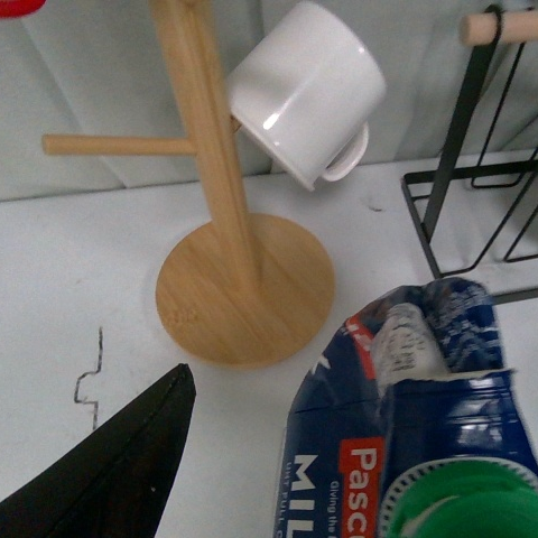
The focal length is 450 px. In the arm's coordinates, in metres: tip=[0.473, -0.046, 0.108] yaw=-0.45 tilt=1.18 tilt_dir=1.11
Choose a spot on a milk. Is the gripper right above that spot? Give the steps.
Milk: at (417, 415)
Going straight down, the gripper lands at: (366, 370)
Gap right in the image ≈ 0.006 m
Gap up in the image ≈ -0.018 m
Image right, in the arm's axes = (cos(yaw), sin(yaw)) = (cos(-0.45), sin(-0.45)) = (0.900, -0.435)
Image up, in the arm's axes = (-sin(yaw), cos(yaw)) = (0.435, 0.900)
Move = gap right · image right + gap up · image up = 0.006 · (0.900, -0.435) + (-0.018) · (0.435, 0.900) = (-0.002, -0.019) m
Target = tip + move = (0.473, -0.046) + (-0.002, -0.019) = (0.471, -0.065) m
Distance to move = √((-0.002)² + (-0.019)²) = 0.019 m
Lined up (within 0.02 m)? 0.019 < 0.02, so yes
